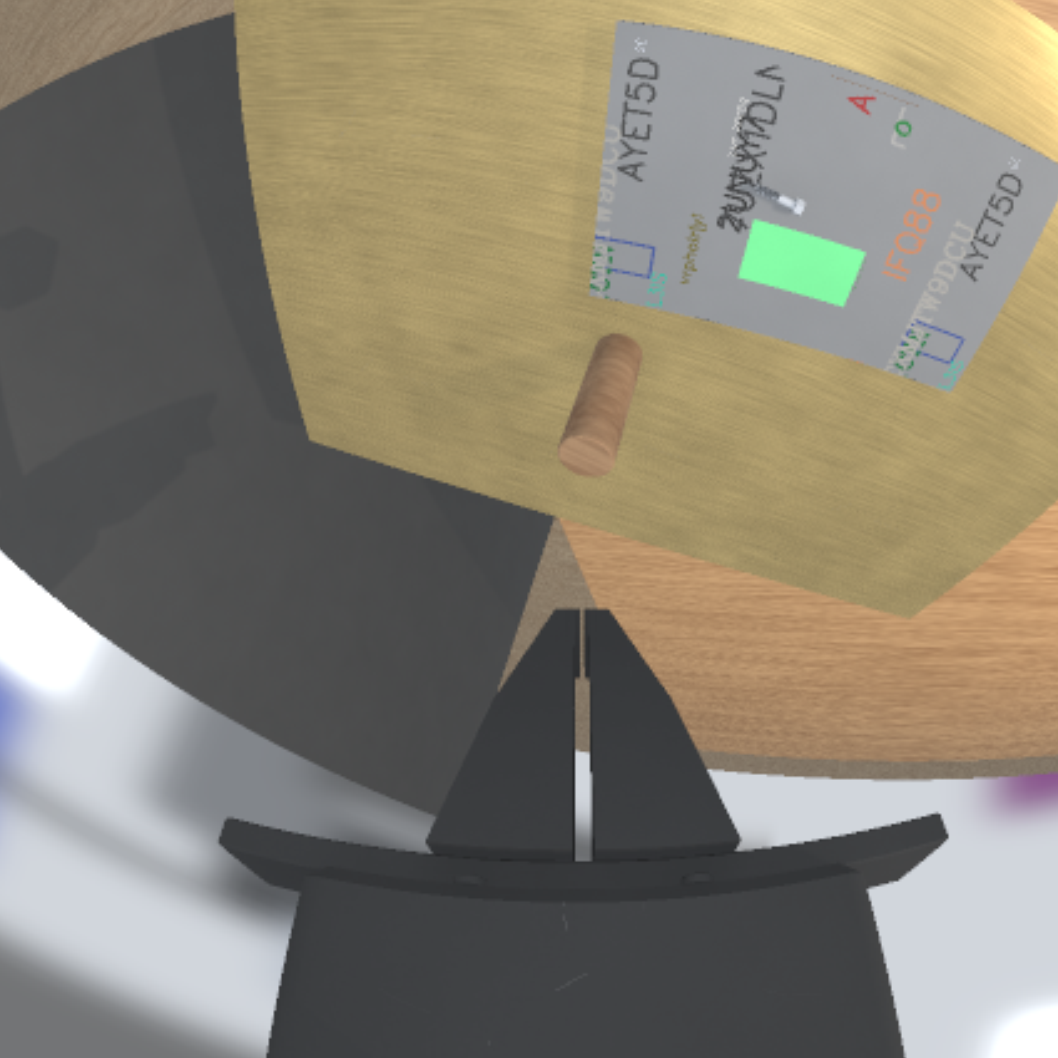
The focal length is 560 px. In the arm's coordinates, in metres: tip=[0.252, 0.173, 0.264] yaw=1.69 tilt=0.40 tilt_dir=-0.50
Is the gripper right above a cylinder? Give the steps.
Cylinder: pixel (601, 407)
Where the gripper would land: (669, 274)
Offset right in the image ~ -0.020 m
Offset up in the image ~ -0.044 m
Image right, in the arm's axes = (cos(yaw), sin(yaw)) = (cos(1.69), sin(1.69)) = (-0.119, 0.993)
Image up, in the arm's axes = (-sin(yaw), cos(yaw)) = (-0.993, -0.119)
Move = offset right * image right + offset up * image up = -0.020 * (-0.119, 0.993) + (-0.044) * (-0.993, -0.119) = (0.046, -0.015) m
New position = tip + move = (0.252, 0.173) + (0.046, -0.015) = (0.298, 0.158) m
Length of the move = sqrt(0.046**2 + (-0.015)**2) = 0.048 m
Lined up (within 0.02 m)? 0.048 >= 0.02, so no
